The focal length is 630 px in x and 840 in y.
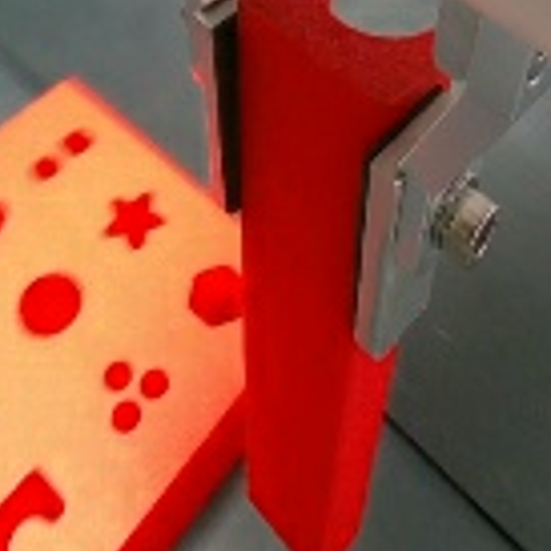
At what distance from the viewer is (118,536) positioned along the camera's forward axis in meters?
0.287

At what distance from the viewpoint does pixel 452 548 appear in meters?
0.341

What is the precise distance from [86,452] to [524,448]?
233mm

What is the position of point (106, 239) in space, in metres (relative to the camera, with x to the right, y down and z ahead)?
(-0.101, -0.016, 0.382)

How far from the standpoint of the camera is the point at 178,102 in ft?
1.493

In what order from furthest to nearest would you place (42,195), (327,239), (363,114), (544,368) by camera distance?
(42,195) > (544,368) > (327,239) > (363,114)

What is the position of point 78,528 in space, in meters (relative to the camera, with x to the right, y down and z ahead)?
(-0.093, 0.089, 0.289)

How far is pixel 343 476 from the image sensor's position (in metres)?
0.198

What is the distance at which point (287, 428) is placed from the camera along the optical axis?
200mm

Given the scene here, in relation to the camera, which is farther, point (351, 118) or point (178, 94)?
point (178, 94)

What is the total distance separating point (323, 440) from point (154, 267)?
8.14 inches

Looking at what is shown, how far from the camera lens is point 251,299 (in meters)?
0.184

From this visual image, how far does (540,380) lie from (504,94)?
0.259 metres

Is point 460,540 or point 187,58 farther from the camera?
point 187,58

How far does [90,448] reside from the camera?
0.310m

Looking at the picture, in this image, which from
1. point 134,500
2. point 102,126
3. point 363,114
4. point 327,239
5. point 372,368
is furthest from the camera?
point 102,126

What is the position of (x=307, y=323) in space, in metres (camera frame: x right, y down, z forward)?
(0.009, 0.010, 0.168)

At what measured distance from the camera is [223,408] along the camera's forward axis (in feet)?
1.064

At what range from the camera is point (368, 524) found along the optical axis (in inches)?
13.62

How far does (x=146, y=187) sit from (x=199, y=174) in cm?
5.0

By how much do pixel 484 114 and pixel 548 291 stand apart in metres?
0.249

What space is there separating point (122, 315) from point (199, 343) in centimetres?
4.6
